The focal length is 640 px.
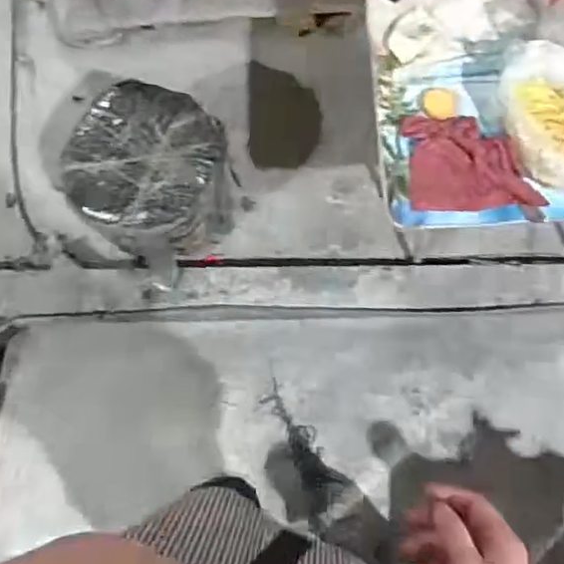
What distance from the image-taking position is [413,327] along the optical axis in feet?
4.52

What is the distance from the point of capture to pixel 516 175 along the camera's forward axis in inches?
37.36

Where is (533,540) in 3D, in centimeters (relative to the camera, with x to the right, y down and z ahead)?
(48.9, 49.2, 126.0)

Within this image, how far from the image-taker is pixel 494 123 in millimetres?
986

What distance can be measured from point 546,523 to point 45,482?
40.17 inches

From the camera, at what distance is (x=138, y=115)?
4.192ft

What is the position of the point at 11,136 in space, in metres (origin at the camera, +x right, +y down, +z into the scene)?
(-0.682, -0.379, 1.643)

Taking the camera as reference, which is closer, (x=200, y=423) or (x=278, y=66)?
(x=200, y=423)

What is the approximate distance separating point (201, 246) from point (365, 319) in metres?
0.45

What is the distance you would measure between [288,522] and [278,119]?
0.96 metres

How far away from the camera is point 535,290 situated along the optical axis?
1441 millimetres

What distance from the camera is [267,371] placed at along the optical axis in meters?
1.41

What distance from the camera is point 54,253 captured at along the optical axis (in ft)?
4.96

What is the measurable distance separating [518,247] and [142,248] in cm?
86.5

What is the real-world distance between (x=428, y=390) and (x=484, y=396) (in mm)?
229

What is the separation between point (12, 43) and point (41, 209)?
0.49 metres

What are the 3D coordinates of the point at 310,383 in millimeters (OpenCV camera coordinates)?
(65, 209, 1400)

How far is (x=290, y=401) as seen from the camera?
1396mm

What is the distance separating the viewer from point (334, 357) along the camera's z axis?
1.40 metres

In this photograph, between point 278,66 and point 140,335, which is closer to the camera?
point 140,335
